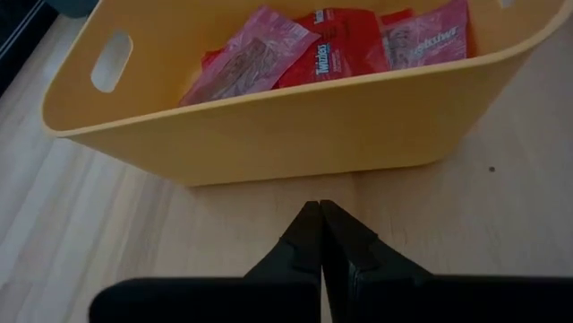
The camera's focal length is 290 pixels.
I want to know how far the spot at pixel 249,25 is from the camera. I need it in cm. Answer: 19.2 cm
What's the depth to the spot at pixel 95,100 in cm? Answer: 15.5 cm
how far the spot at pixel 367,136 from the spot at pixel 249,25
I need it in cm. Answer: 12.7 cm
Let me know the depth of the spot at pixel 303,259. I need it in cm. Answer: 6.3 cm
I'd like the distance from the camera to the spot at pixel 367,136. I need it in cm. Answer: 11.3 cm
